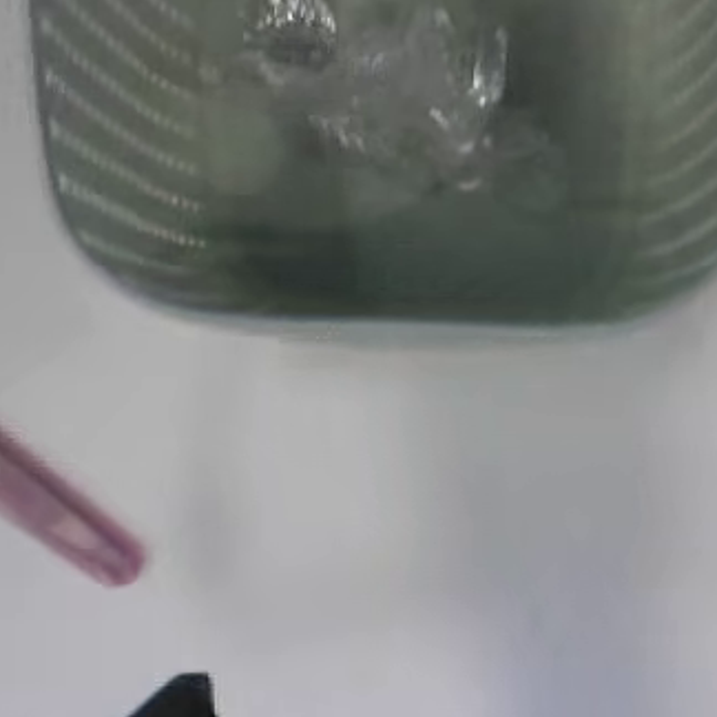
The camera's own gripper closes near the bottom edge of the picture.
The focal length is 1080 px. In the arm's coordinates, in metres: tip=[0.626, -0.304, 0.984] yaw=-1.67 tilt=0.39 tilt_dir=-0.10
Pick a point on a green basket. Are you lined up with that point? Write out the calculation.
Green basket: at (669, 204)
Where the gripper would land: (471, 537)
Error right in the image ≈ 0.051 m
Error up in the image ≈ 0.090 m
Image right, in the arm's axes = (cos(yaw), sin(yaw)) = (cos(-1.67), sin(-1.67)) = (-0.099, -0.995)
Image up, in the arm's axes = (-sin(yaw), cos(yaw)) = (0.995, -0.099)
Move = error right × image right + error up × image up = 0.051 × (-0.099, -0.995) + 0.090 × (0.995, -0.099) = (0.085, -0.060) m
Target = tip + move = (0.626, -0.304) + (0.085, -0.060) = (0.711, -0.364) m
Distance to move = √(0.085² + (-0.060)²) = 0.104 m
Lined up (within 0.02 m)? 0.104 ≥ 0.02, so no
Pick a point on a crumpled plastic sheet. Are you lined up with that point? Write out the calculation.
Crumpled plastic sheet: at (368, 74)
Where the gripper would land: (471, 537)
Error right in the image ≈ -0.029 m
Error up in the image ≈ 0.133 m
Image right, in the arm's axes = (cos(yaw), sin(yaw)) = (cos(-1.67), sin(-1.67)) = (-0.099, -0.995)
Image up, in the arm's axes = (-sin(yaw), cos(yaw)) = (0.995, -0.099)
Move = error right × image right + error up × image up = -0.029 × (-0.099, -0.995) + 0.133 × (0.995, -0.099) = (0.135, 0.016) m
Target = tip + move = (0.626, -0.304) + (0.135, 0.016) = (0.761, -0.288) m
Distance to move = √(0.135² + 0.016²) = 0.136 m
Lined up (within 0.02 m)? 0.136 ≥ 0.02, so no
